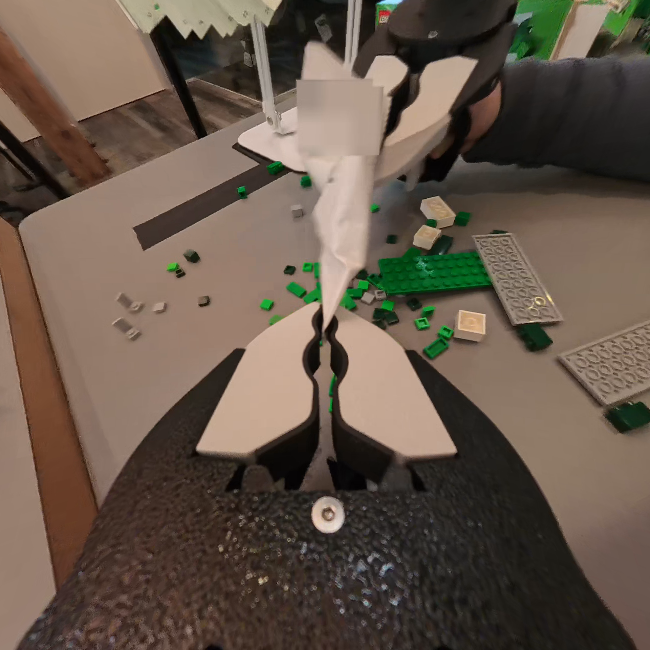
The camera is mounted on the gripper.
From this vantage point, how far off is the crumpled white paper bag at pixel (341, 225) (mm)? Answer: 108 mm
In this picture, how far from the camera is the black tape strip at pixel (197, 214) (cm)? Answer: 29.7 cm
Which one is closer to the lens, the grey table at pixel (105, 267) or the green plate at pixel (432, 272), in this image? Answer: The green plate
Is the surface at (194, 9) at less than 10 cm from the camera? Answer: No
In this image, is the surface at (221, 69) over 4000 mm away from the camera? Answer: No
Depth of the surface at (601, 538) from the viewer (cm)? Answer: 12.0 cm
